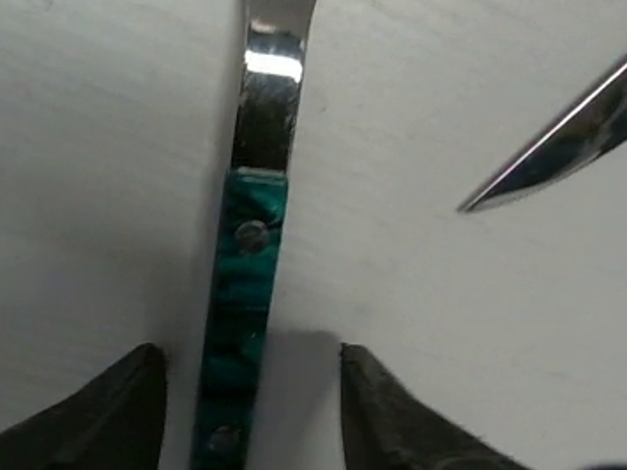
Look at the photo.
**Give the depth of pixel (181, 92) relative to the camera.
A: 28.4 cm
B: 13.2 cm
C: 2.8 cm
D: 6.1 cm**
B: 13.2 cm

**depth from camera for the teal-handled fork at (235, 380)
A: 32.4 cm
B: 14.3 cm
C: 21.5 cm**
B: 14.3 cm

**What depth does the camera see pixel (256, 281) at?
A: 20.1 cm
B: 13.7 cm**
B: 13.7 cm

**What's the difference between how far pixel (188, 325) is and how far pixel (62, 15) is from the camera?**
2.3 cm

